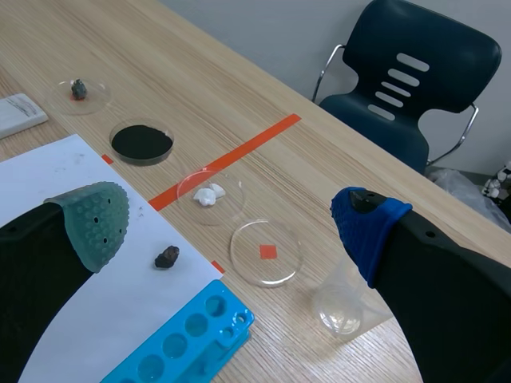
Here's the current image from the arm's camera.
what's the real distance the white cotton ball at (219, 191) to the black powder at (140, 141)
Roughly 145 mm.
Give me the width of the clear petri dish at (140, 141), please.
Roughly 88 mm.
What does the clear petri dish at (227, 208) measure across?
Roughly 93 mm.
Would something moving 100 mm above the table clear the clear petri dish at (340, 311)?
Yes.
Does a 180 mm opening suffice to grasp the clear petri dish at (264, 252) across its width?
Yes.
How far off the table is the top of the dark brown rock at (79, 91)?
Roughly 20 mm.
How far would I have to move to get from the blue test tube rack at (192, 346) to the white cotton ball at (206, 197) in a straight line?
Roughly 201 mm.
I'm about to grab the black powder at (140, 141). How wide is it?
Roughly 86 mm.
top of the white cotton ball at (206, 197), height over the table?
Roughly 15 mm.
